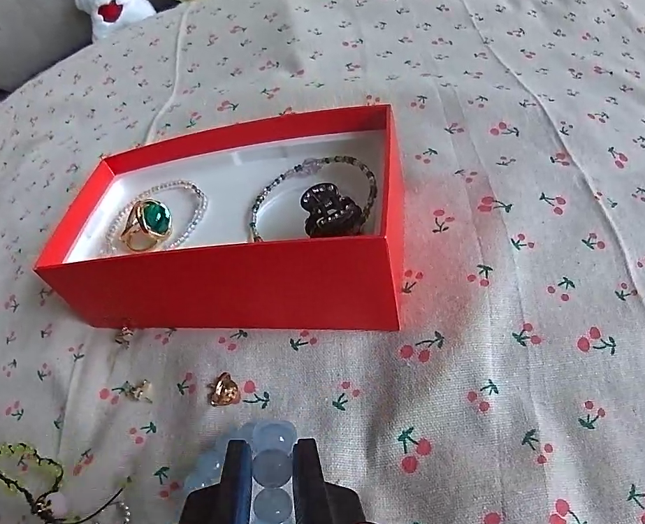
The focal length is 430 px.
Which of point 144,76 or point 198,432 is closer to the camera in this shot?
point 198,432

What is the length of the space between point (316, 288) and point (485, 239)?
90 millimetres

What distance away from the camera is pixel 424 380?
6.47 inches

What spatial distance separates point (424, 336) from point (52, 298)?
0.23 meters

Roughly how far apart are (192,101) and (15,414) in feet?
0.95

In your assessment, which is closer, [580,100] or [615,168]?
[615,168]

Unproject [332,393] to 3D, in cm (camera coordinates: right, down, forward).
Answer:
(0.5, 5.4, 17.3)

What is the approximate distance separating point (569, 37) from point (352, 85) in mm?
236

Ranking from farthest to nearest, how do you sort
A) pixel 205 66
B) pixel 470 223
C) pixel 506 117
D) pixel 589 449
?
pixel 205 66
pixel 506 117
pixel 470 223
pixel 589 449

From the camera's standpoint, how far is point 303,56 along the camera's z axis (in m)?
0.36

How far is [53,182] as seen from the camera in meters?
0.35

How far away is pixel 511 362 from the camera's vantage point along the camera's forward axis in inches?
6.29

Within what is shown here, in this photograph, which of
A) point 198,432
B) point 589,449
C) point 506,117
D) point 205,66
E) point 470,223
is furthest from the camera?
point 205,66

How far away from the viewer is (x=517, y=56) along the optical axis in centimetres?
31.7

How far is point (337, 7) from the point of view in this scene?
39.1 centimetres

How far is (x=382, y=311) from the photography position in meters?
0.17

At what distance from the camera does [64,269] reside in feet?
0.61

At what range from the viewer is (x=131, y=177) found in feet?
0.82

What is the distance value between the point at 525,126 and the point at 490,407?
7.38 inches

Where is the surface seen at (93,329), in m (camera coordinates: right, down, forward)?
(-0.136, 0.036, 0.227)

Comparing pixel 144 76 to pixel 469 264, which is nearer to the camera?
pixel 469 264

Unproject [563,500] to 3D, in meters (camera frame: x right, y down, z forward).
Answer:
(0.090, 0.078, 0.118)

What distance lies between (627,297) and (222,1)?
0.50 m
